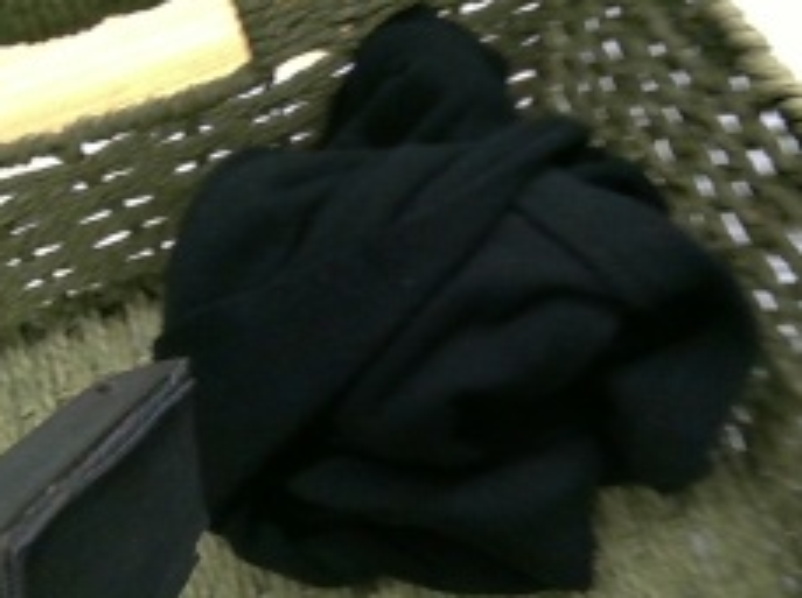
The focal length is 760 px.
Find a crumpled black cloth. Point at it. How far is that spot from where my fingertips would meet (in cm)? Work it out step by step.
Where the fingertips would meet: pixel (524, 397), depth ≈ 11.4 cm
Crumpled black cloth: pixel (453, 361), depth ≈ 14.2 cm
Ahead = object depth − fingertip depth = 14.2 − 11.4 = 2.8 cm
Right of the fingertips ≈ -1.1 cm
Down from the fingertips ≈ -0.5 cm
Total distance = √(ahead² + right² + down²) = √(2.8² + (-1.1)² + (-0.5)²) = 3.0 cm
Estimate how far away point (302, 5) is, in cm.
18.8
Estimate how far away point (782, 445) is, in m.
0.19
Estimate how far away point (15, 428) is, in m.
0.23
